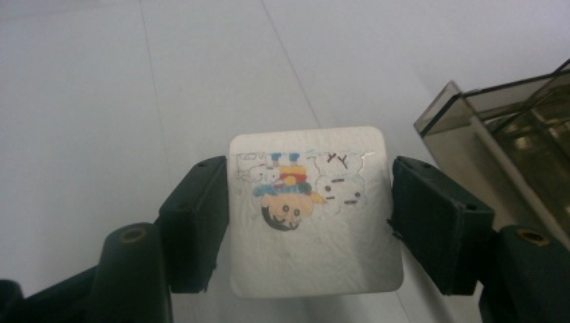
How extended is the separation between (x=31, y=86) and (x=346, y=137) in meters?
0.201

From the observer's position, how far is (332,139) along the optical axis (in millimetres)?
91

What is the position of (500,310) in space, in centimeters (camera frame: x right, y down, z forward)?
(4.4, 3.0, 5.8)

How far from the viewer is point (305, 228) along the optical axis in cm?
8.4

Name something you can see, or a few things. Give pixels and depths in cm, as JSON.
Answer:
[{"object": "white square packet", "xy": [312, 216], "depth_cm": 8.5}]

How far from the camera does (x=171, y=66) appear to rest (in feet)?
0.640

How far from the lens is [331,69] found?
202mm

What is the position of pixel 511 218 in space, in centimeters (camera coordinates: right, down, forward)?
(12.5, 3.2, 15.9)

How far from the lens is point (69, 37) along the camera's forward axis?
202mm

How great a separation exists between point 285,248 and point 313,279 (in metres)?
0.012

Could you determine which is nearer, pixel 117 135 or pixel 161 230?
pixel 161 230

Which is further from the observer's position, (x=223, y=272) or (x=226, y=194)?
(x=223, y=272)

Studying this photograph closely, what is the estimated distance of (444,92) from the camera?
0.115 m

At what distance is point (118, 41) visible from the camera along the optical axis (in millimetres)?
204

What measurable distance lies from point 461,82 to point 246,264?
0.657 feet

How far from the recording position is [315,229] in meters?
0.084

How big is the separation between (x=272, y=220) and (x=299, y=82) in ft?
0.429

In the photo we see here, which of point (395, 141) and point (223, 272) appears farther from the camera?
point (395, 141)
